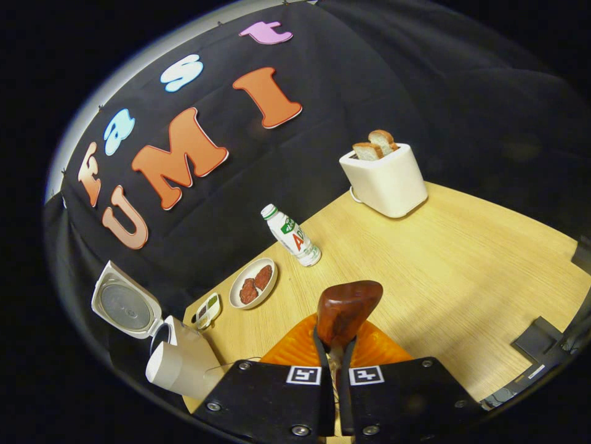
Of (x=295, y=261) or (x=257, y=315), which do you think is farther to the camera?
(x=295, y=261)

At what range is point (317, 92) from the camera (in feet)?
1.939

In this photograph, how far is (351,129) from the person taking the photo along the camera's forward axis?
66.7cm

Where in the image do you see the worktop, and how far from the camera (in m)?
(461, 266), 0.226 m

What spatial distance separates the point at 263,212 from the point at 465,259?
422mm

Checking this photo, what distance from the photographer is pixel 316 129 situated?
66.6 centimetres

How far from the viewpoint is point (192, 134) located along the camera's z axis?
621 millimetres

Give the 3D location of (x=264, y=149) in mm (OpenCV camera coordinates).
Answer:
(-126, -303, 694)

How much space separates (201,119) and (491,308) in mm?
969

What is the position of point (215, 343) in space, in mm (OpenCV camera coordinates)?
(-279, 422, 478)

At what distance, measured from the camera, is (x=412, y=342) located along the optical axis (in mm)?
190

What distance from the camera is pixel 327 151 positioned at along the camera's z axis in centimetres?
71.0

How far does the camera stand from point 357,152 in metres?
0.445

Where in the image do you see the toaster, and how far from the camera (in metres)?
(385, 179), 0.361 metres

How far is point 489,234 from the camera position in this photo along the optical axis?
21.9 cm

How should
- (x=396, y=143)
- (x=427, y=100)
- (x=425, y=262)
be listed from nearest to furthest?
(x=425, y=262), (x=396, y=143), (x=427, y=100)

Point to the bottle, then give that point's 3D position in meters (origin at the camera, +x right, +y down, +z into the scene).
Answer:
(292, 235), at (-0.007, 0.035, 0.460)

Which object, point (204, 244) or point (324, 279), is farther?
point (204, 244)

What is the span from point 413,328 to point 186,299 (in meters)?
1.077

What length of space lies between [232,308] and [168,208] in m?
0.518
